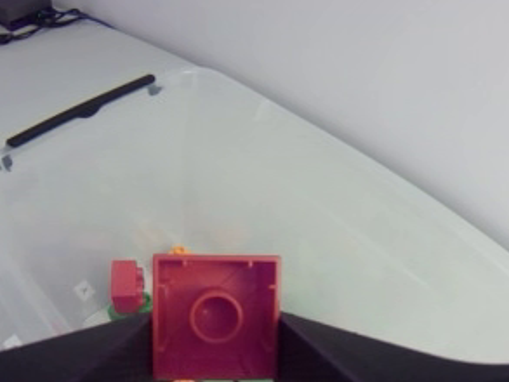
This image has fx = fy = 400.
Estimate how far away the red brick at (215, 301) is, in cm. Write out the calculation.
Actual span ≈ 3.3 cm
Opposite edges: (215, 254), (215, 379)
Apparent span = 379 − 254 = 125 px
Distance = focal length × actual span / apparent span = 400 × 3.3 / 125 = 10.6 cm
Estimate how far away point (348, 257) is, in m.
0.245
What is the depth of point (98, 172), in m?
0.253
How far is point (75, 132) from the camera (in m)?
0.224
